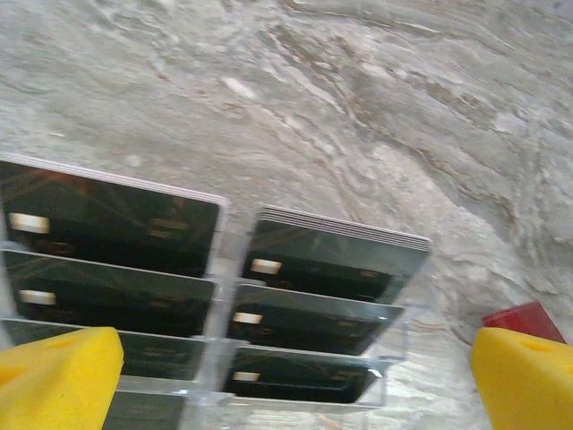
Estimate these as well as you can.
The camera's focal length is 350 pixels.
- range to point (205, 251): 0.159 m.
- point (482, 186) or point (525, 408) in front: Point (525, 408).
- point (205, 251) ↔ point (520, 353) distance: 0.123 m.
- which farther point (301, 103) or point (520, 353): Point (301, 103).
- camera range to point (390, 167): 0.332 m.
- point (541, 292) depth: 0.333 m.
